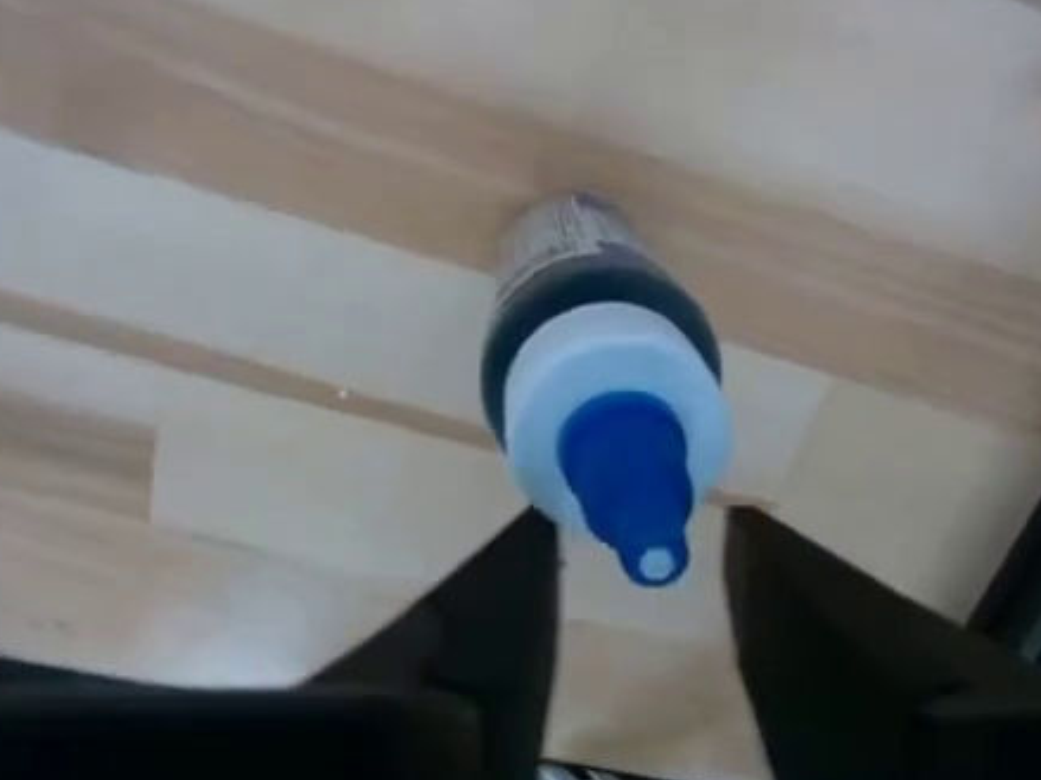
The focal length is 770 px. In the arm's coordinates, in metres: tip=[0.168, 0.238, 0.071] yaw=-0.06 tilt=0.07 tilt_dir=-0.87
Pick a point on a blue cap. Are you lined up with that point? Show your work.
Blue cap: pixel (629, 477)
Going straight down, the gripper lands at: (599, 336)
Gap right in the picture ≈ -0.005 m, ignoring height (the point only appears right of the landing spot because of the viewpoint)
Gap up in the picture ≈ 0.020 m, ignoring height (the point only appears below the landing spot because of the viewpoint)
Picture right, in the arm's axes = (cos(yaw), sin(yaw)) = (cos(-0.06), sin(-0.06)) = (0.998, -0.060)
Picture up, in the arm's axes = (-sin(yaw), cos(yaw)) = (0.060, 0.998)
Move = gap right × picture right + gap up × picture up = -0.005 × (0.998, -0.060) + 0.020 × (0.060, 0.998) = (-0.004, 0.020) m
Goal = tip + move = (0.168, 0.238) + (-0.004, 0.020) = (0.164, 0.258) m
Length of the move = √((-0.004)² + 0.020²) = 0.02040 m
Lined up (within 0.02 m)? 0.02040 ≥ 0.02, so no
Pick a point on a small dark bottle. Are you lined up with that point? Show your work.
Small dark bottle: pixel (596, 330)
Going straight down, the gripper lands at: (599, 336)
Gap right in the picture ≈ -0.008 m
Gap up in the picture ≈ 0.030 m
Picture right, in the arm's axes = (cos(yaw), sin(yaw)) = (cos(-0.06), sin(-0.06)) = (0.998, -0.060)
Picture up, in the arm's axes = (-sin(yaw), cos(yaw)) = (0.060, 0.998)
Move = gap right × picture right + gap up × picture up = -0.008 × (0.998, -0.060) + 0.030 × (0.060, 0.998) = (-0.006, 0.030) m
Goal = tip + move = (0.168, 0.238) + (-0.006, 0.030) = (0.162, 0.268) m
Length of the move = √((-0.006)² + 0.030²) = 0.031 m
Lined up (within 0.02 m)? 0.031 ≥ 0.02, so no
